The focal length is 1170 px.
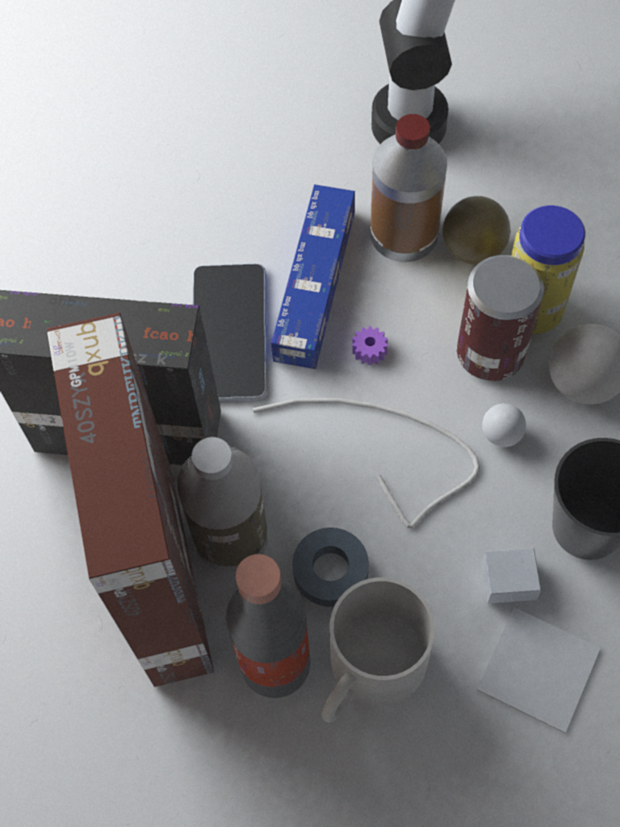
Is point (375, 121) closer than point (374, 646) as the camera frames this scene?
No

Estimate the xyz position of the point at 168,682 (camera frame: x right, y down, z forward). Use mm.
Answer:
(-120, 228, 990)

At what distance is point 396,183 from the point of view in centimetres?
107.5

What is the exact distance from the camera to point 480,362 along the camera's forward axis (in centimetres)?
108.4

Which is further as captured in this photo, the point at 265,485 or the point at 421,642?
the point at 265,485

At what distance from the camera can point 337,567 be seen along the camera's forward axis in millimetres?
1036

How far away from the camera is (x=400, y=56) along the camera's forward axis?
1.11 metres

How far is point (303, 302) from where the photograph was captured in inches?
43.94

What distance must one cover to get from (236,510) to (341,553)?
0.14 metres

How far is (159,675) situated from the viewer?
964mm

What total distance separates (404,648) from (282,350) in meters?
0.30

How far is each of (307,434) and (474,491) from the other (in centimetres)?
16.3

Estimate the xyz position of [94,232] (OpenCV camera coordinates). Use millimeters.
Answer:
(-221, -186, 1204)

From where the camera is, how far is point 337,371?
1.12 meters

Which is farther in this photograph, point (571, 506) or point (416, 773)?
point (571, 506)

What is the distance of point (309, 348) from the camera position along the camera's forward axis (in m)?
1.09

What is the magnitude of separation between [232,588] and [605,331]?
0.41 m
